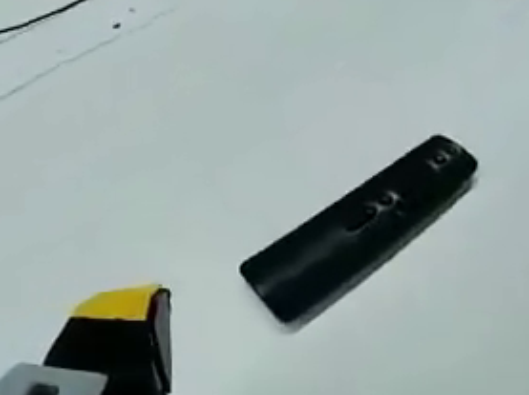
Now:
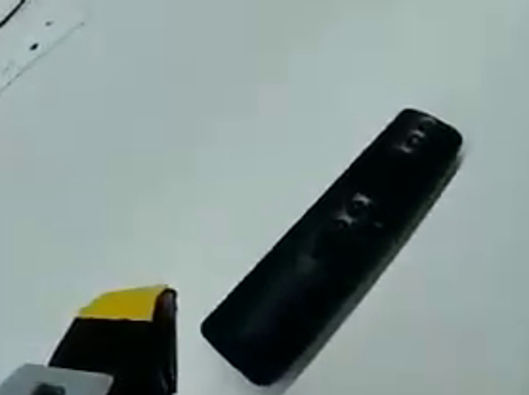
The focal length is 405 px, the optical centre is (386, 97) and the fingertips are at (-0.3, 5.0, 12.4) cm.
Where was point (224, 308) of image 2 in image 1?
[265, 253]
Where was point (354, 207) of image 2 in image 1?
[384, 199]
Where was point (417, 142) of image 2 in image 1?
[442, 160]
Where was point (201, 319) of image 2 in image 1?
[240, 263]
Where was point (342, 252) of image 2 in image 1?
[372, 228]
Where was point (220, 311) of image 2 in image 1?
[260, 256]
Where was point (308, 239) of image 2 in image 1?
[345, 214]
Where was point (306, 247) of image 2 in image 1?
[343, 220]
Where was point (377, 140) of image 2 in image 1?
[409, 153]
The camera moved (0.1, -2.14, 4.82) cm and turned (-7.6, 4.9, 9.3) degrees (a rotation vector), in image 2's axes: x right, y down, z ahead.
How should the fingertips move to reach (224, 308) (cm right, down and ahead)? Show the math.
Match in image 1: (265, 253)
Lens distortion: too large to triangulate
Estimated depth ≈ 13.6 cm
Right of the camera ≈ -6.5 cm
Down from the camera ≈ 8.4 cm
From the fingertips = (right, down, depth) - fingertips = (-6.5, 8.4, 13.6) - (-0.3, 5.0, 12.4) = (-6.2, 3.4, 1.2) cm
Between the fingers? no
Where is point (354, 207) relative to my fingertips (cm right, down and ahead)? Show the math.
Match in image 1: (384, 199)
Lens distortion: small
With the camera's turn undone = (384, 199) rotated by (7.6, -4.9, -9.3) degrees = (362, 146)
Parallax in y = 146 - 207 = -61 px
Pixels from centre = 146 - 97 = 49 px
Depth = (focal length · move down - pixels from centre · move ahead) / parallax = (405 · (-2.14) - 49 · 4.82) / (-61) = (-866.7 - 236.18) / (-61) = -1102.88 / (-61) = 18.1 cm
Right of the camera = (x - centre x) · depth / focal length = (354 - 386) · 18.1 / 405 = -1.4 cm
Down from the camera = (y - centre y) · depth / focal length = (207 - 97) · 18.1 / 405 = 4.9 cm
From the fingertips = (right, down, depth) - fingertips = (-1.4, 4.9, 18.1) - (-0.3, 5.0, 12.4) = (-1.1, -0.1, 5.7) cm
Between the fingers? no
